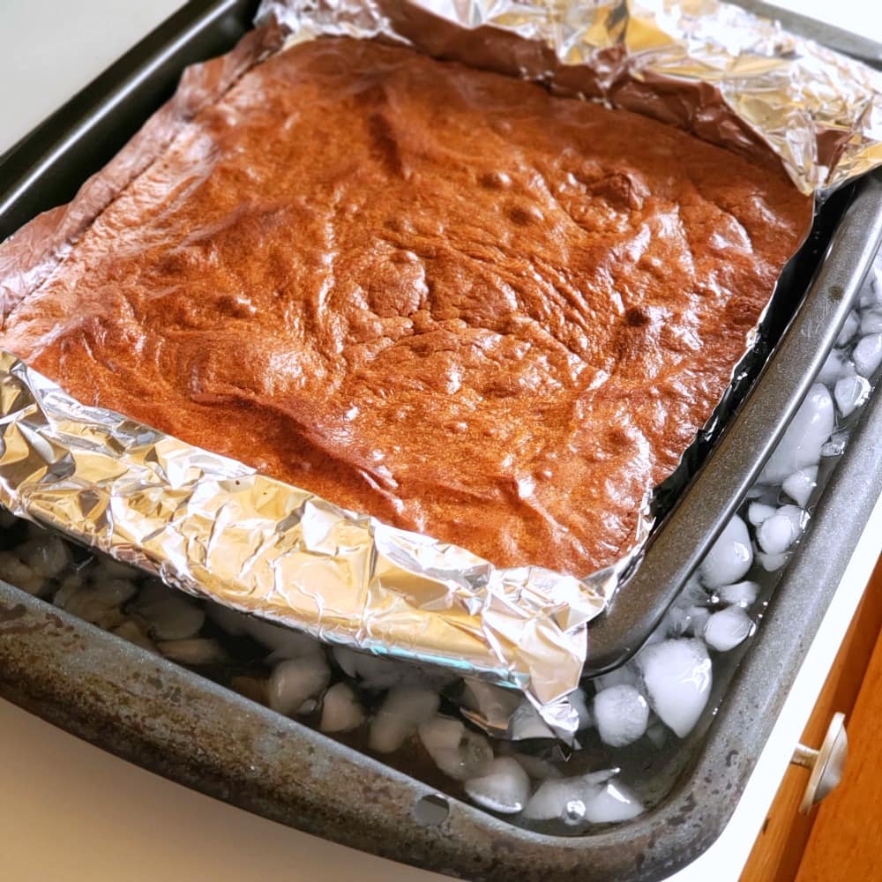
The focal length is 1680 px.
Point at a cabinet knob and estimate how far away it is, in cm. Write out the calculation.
Pixel: (823, 763)
Opposite edges: (803, 814), (842, 713)
Size in pixels = sqrt((842 - 803)^2 + (814 - 713)^2) = 108 px
Physical size ≈ 3.2 cm
Depth = focal length * physical size / size in pixels = 1680 * 3.2 / 108 = 49.8 cm
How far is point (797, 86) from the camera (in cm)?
59.9
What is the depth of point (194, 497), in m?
0.476
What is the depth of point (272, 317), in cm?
55.1
